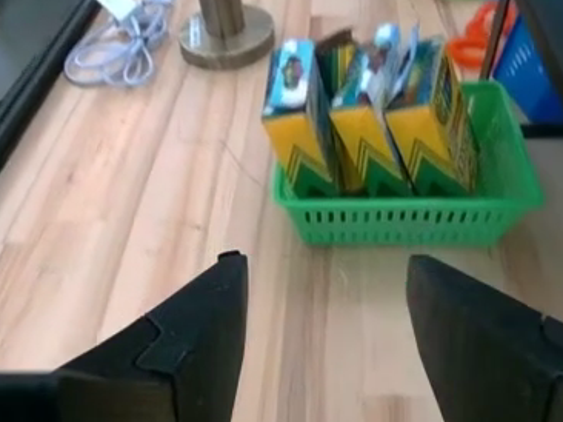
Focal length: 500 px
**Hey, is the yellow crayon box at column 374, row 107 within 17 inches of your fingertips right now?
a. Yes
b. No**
a

